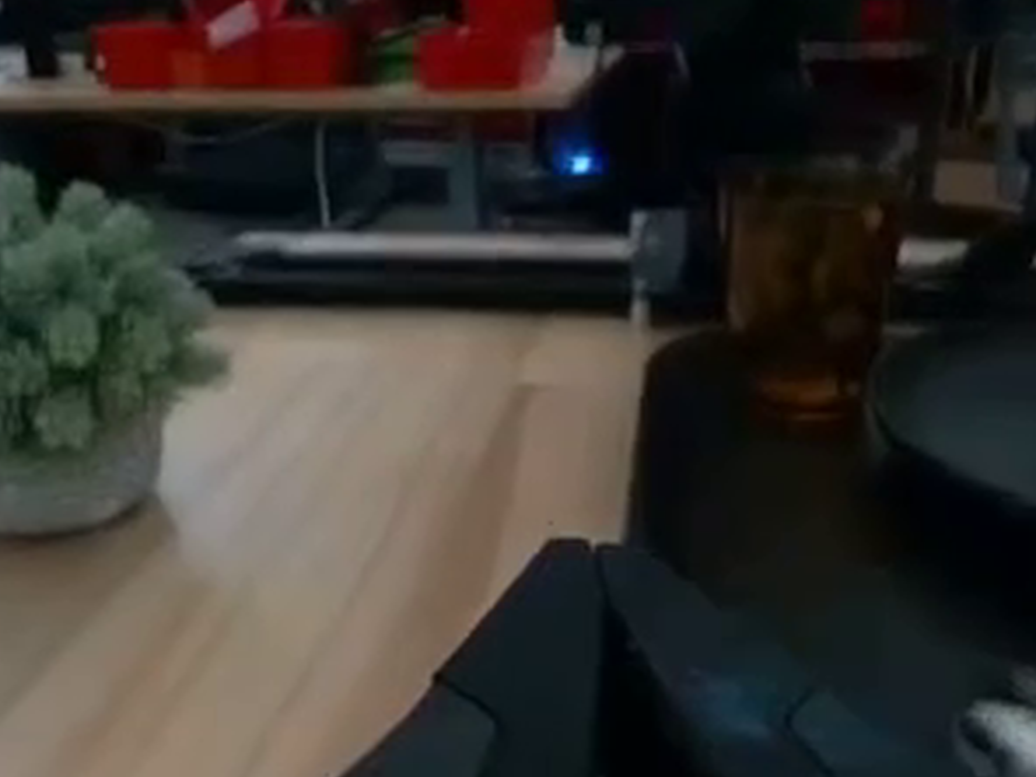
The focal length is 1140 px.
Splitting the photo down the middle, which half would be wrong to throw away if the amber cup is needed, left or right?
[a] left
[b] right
[b] right
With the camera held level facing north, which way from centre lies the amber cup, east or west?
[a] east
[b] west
[a] east
